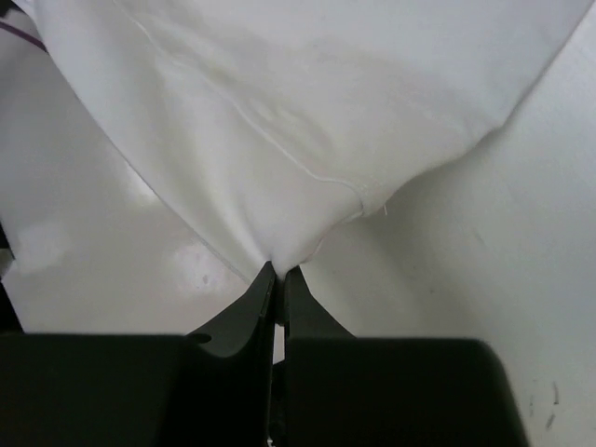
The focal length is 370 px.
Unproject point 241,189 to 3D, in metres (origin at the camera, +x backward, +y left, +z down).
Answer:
(-0.193, 0.030, -0.021)

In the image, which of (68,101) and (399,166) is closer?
(399,166)

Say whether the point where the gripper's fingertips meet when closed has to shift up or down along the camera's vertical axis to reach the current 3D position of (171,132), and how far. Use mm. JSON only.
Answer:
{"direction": "up", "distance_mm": 76}

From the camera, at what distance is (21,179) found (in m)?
0.604

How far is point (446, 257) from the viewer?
0.266m

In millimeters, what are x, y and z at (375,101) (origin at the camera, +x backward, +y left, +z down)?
(-251, -53, -88)

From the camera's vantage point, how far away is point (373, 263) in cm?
29.8

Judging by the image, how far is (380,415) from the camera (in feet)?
0.096

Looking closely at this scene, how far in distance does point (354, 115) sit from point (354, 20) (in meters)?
0.073

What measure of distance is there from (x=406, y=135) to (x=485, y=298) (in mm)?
128

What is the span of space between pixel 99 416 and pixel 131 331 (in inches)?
20.86

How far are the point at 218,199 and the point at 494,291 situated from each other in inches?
7.79

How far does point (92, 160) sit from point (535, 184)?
1.629 ft

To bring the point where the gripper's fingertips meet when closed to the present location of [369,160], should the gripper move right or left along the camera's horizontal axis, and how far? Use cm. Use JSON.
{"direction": "right", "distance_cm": 5.3}

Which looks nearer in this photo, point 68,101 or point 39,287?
point 68,101

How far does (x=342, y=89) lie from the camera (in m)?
0.257

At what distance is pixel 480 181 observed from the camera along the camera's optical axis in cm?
24.7

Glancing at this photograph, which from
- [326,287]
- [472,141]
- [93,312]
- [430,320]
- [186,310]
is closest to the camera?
[472,141]

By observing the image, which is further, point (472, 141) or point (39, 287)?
point (39, 287)

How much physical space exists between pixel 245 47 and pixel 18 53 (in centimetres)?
47.5

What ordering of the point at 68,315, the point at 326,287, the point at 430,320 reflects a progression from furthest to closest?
1. the point at 68,315
2. the point at 326,287
3. the point at 430,320

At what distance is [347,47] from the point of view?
262mm

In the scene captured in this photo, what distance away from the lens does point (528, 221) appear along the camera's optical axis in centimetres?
23.5

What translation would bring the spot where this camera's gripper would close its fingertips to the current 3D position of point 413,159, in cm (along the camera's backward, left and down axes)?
(-9.5, -8.4, -6.3)

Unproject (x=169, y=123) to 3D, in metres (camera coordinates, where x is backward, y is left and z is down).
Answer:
(-0.226, 0.080, -0.066)

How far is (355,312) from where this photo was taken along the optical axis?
31.5cm

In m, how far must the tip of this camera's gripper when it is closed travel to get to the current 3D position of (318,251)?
0.177
